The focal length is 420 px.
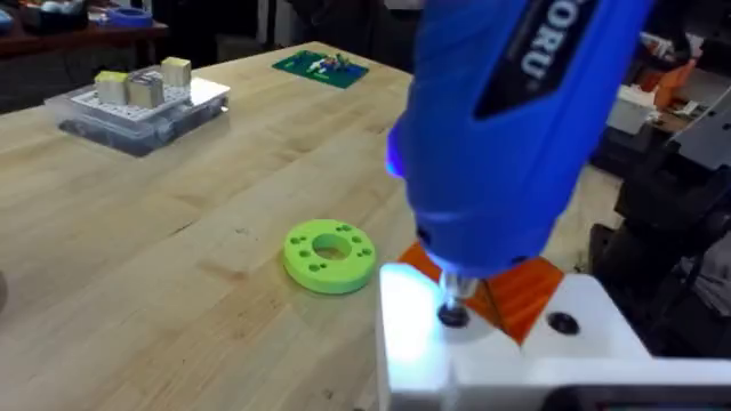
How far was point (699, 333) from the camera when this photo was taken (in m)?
0.413

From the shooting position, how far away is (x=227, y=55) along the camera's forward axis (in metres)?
2.486

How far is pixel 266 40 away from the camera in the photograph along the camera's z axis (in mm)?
2551

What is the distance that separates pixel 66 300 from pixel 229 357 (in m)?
0.135

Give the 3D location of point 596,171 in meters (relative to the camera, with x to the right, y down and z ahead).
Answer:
(0.411, -0.066, 0.729)

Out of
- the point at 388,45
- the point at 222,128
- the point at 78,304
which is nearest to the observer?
the point at 78,304

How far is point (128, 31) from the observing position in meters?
1.206

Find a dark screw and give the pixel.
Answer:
(454, 316)

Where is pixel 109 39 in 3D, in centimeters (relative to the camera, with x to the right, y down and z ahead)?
(-71.3, -48.0, 117.1)

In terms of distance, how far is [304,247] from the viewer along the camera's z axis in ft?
1.275

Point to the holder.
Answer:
[491,354]

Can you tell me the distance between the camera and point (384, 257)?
43.0 centimetres

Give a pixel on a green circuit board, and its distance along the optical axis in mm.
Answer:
(322, 66), 895 mm

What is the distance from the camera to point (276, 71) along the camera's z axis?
838mm

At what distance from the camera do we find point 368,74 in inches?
36.75

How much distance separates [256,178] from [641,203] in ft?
1.348

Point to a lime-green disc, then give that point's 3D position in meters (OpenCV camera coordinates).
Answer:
(329, 254), at (-0.032, 0.044, 0.413)

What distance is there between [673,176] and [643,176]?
2.7 cm

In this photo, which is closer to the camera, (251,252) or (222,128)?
(251,252)

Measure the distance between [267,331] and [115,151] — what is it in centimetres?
32.1
